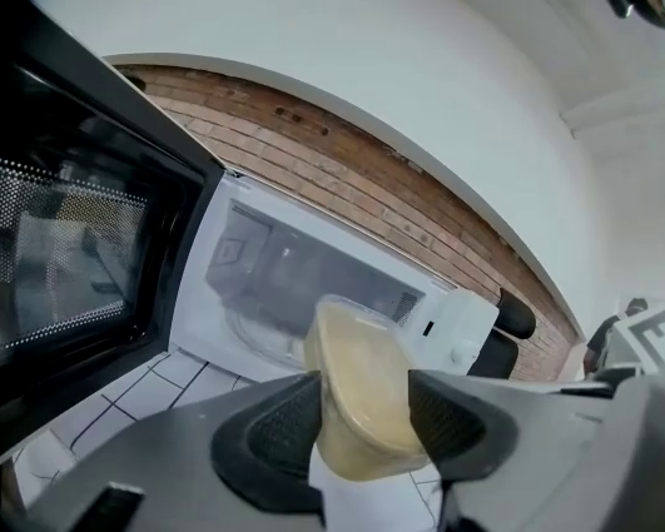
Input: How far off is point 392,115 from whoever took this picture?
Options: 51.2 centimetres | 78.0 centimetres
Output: 51.2 centimetres
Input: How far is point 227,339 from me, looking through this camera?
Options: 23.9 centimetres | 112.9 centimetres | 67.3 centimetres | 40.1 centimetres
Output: 23.9 centimetres
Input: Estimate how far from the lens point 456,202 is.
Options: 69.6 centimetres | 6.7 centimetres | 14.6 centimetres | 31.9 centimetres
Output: 69.6 centimetres
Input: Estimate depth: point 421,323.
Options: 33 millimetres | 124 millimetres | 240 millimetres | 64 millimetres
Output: 240 millimetres
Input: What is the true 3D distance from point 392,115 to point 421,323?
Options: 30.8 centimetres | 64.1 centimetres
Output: 64.1 centimetres
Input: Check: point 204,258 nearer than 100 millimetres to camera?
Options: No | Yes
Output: No
